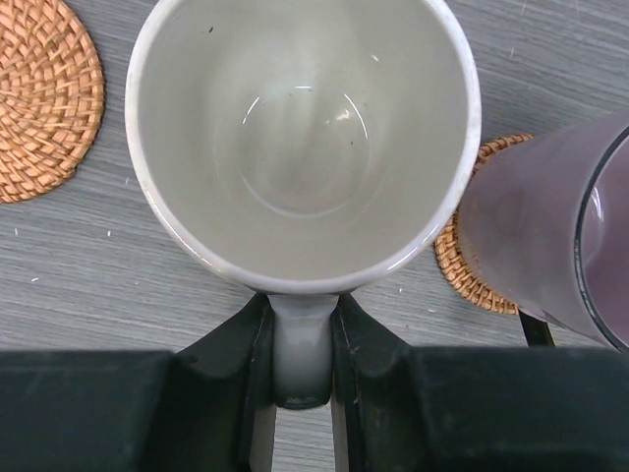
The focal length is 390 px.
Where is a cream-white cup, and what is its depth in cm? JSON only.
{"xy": [305, 133], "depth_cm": 14.6}
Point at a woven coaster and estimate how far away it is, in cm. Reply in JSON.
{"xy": [51, 76], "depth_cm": 17.4}
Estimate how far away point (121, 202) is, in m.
0.188
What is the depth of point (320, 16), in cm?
10.9
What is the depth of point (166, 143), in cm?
9.7
